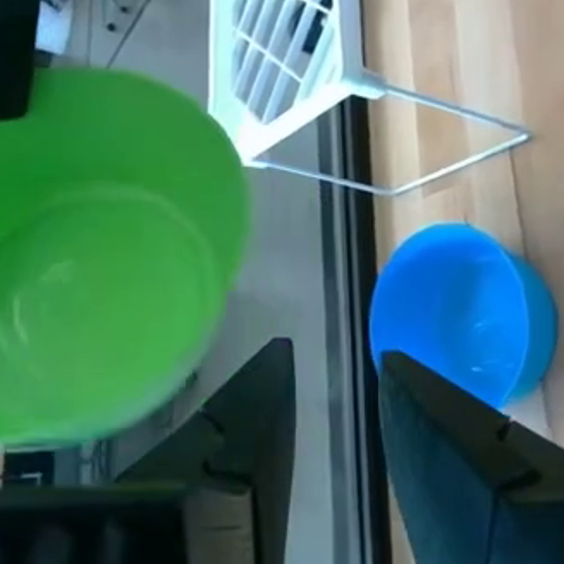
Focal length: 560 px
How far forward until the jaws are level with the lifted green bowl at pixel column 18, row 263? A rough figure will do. Close to 8 cm.
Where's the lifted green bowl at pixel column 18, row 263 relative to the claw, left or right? Hmm, left.
